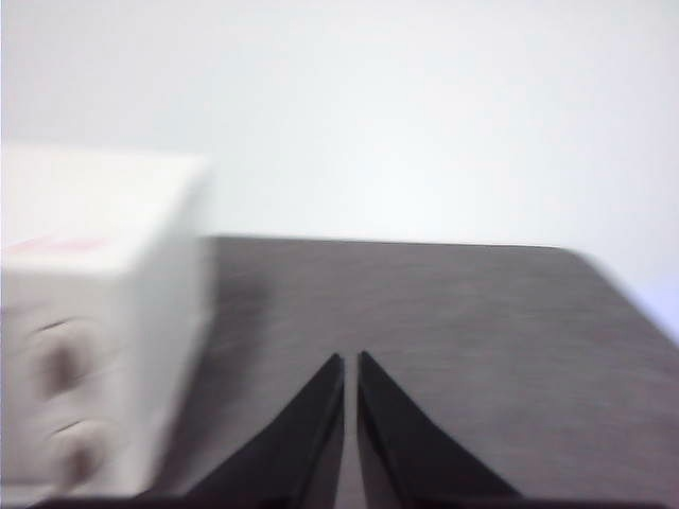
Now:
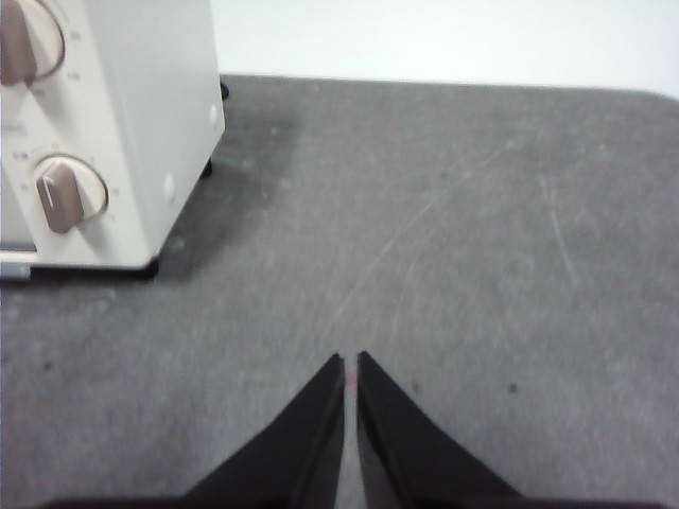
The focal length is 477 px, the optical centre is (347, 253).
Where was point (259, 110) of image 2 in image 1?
[233, 280]
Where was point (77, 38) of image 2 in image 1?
[113, 352]
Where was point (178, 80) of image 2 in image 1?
[177, 323]
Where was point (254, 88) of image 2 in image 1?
[228, 252]
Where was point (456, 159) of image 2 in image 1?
[407, 336]
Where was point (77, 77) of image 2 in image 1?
[108, 375]
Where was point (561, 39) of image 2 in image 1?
[492, 212]
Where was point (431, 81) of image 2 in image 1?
[384, 241]
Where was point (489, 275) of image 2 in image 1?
hidden
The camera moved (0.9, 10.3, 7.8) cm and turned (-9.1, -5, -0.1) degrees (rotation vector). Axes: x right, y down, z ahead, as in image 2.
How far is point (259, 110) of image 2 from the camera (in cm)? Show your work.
In image 1: (233, 280)
Lens distortion: small
Without the rotation = (233, 280) rotated by (9.1, 5, 0.1) degrees = (276, 204)
Shift in y = 204 − 110 = 94 px
Pixels from centre = 204 − 253 = -49 px
Depth = (focal length × move down − pixels from centre × move ahead) ÷ shift = (477 × 10.3 − (-49) × 7.8) ÷ 94 = (4913.1 − (-382.2)) ÷ 94 = 5295.3 ÷ 94 = 56.3 cm
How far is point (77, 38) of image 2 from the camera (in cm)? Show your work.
In image 1: (113, 352)
Lens distortion: small
Without the rotation = (113, 352) rotated by (9.1, 5, 0.1) degrees = (167, 272)
Shift in y = 272 − 38 = 234 px
Pixels from centre = 272 − 253 = 19 px
Depth = (focal length × move down − pixels from centre × move ahead) ÷ shift = (477 × 10.3 − 19 × 7.8) ÷ 234 = (4913.1 − 148.2) ÷ 234 = 4764.9 ÷ 234 = 20.4 cm
